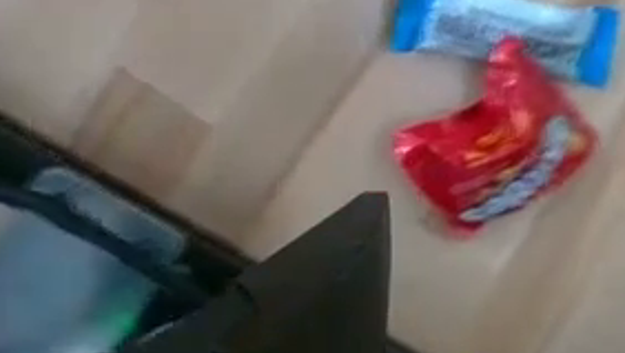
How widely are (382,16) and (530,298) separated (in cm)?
13.8

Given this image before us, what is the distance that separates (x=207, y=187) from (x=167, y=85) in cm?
4.0

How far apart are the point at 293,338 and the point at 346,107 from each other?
8.55 inches

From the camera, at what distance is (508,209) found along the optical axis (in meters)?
0.284

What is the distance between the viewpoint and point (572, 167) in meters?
0.286

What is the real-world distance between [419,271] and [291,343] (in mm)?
238

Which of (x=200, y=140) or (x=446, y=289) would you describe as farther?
(x=446, y=289)

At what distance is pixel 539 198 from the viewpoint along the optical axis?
29.7 cm

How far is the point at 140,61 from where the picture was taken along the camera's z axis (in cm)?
26.9

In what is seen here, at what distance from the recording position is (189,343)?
0.068 meters

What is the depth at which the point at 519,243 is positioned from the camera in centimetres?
30.1

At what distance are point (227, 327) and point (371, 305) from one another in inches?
1.02

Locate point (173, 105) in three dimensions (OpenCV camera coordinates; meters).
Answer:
(-0.048, -0.026, 0.273)

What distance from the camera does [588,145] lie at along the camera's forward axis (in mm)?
289

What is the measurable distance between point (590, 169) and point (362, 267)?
24.2cm

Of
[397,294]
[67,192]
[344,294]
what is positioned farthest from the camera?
[397,294]

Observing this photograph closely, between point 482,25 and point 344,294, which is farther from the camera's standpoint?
point 482,25

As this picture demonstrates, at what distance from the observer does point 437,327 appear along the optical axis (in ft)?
1.002

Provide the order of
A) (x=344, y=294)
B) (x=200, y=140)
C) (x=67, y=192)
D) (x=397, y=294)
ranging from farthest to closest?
(x=397, y=294) > (x=200, y=140) > (x=67, y=192) > (x=344, y=294)

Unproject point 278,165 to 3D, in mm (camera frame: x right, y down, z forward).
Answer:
(-12, -5, 282)

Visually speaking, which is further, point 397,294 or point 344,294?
point 397,294

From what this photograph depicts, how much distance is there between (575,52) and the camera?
27.1cm

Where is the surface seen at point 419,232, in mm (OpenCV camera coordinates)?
(44, 23, 294)
